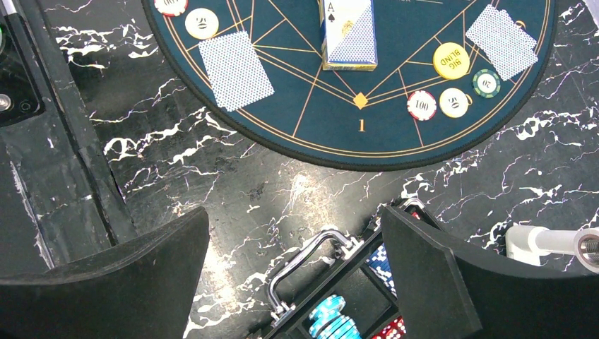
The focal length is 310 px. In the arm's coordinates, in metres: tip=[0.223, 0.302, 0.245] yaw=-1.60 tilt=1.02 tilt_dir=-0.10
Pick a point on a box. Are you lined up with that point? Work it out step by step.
Box: at (348, 47)
Where the gripper would land if lowered straight down: (276, 215)
Offset right in the image ~ 0.087 m
Offset up in the image ~ 0.204 m
Image right, in the arm's axes = (cos(yaw), sin(yaw)) = (cos(-1.60), sin(-1.60)) = (-0.029, -1.000)
Image up, in the arm's axes = (-sin(yaw), cos(yaw)) = (1.000, -0.029)
Move = offset right * image right + offset up * image up = 0.087 * (-0.029, -1.000) + 0.204 * (1.000, -0.029) = (0.201, -0.093) m
New position = tip + move = (0.223, 0.302) + (0.201, -0.093) = (0.424, 0.209) m
Length of the move = sqrt(0.201**2 + (-0.093)**2) = 0.221 m
Lined up (within 0.02 m)? 0.221 >= 0.02, so no
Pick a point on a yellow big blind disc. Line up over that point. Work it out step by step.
Yellow big blind disc: at (450, 58)
Where the gripper would land if lowered straight down: (276, 215)
Offset right in the image ~ 0.232 m
Offset up in the image ~ 0.207 m
Image right, in the arm's axes = (cos(yaw), sin(yaw)) = (cos(-1.60), sin(-1.60)) = (-0.029, -1.000)
Image up, in the arm's axes = (-sin(yaw), cos(yaw)) = (1.000, -0.029)
Move = offset right * image right + offset up * image up = 0.232 * (-0.029, -1.000) + 0.207 * (1.000, -0.029) = (0.200, -0.238) m
New position = tip + move = (0.223, 0.302) + (0.200, -0.238) = (0.423, 0.064) m
Length of the move = sqrt(0.200**2 + (-0.238)**2) = 0.311 m
Lined up before moving (within 0.02 m)? 0.311 >= 0.02, so no
